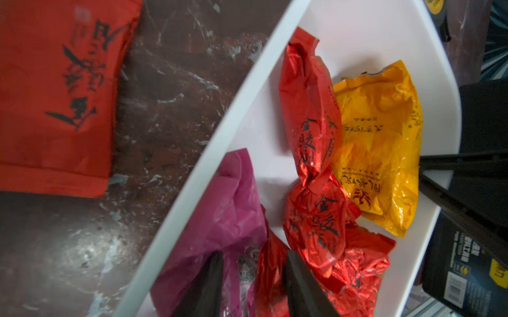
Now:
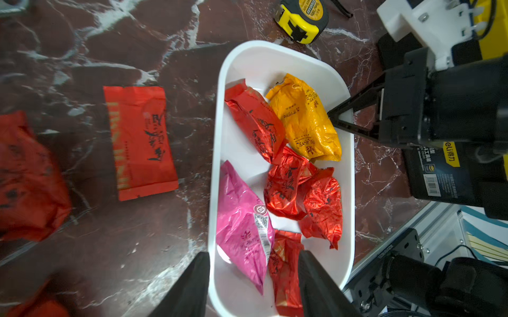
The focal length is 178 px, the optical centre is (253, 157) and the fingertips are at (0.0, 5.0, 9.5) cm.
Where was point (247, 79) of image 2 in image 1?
[320, 44]
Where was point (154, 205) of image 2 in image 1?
[39, 211]
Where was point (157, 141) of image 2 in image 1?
[85, 81]
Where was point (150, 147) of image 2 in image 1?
[64, 90]
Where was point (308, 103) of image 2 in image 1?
[408, 126]
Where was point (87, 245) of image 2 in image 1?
out of view
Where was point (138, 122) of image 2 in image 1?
[55, 21]
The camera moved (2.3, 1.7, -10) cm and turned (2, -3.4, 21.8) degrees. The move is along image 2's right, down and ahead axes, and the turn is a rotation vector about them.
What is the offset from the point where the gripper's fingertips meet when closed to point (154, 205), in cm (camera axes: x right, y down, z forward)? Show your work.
Match in image 1: (39, 211)
Lens distortion: small
Corrected for the turn = (39, 211) rotated by (-2, 3.4, -21.8) degrees = (93, 285)
Disparity in y = 285 - 205 = 80 px
Pixels from centre = 285 - 157 = 128 px
Depth = (focal length · move down - pixels from centre · move ahead) / disparity = (178 · 1.7 - 128 · (-10)) / 80 = (302.6 - (-1280)) / 80 = 1582.6 / 80 = 19.8 cm
Right of the camera ≈ -11.0 cm
Down from the camera ≈ 5.0 cm
Offset = (right, down, depth) - fingertips = (-11.0, 5.0, 19.8) - (0.0, 5.0, 9.5) = (-11.0, 0.0, 10.3) cm
Would closing now pinch that exact spot? no
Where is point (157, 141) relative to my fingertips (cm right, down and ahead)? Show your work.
Match in image 1: (85, 81)
Lens distortion: small
Corrected for the turn = (85, 81) rotated by (-2, 3.4, -21.8) degrees = (91, 153)
Disparity in x = 91 - 157 = -66 px
Pixels from centre = 91 - 253 = -162 px
Depth = (focal length · move right - pixels from centre · move ahead) / disparity = (178 · 2.3 - (-162) · (-10)) / (-66) = (409.4 - 1620) / (-66) = -1210.6 / (-66) = 18.3 cm
Right of the camera = (x - centre x) · depth / focal length = (157 - 253) · 18.3 / 178 = -9.9 cm
Down from the camera = (y - centre y) · depth / focal length = (141 - 157) · 18.3 / 178 = -1.6 cm
Offset = (right, down, depth) - fingertips = (-9.9, -1.6, 18.3) - (0.0, 5.0, 9.5) = (-9.9, -6.6, 8.8) cm
Would closing now pinch that exact spot? no
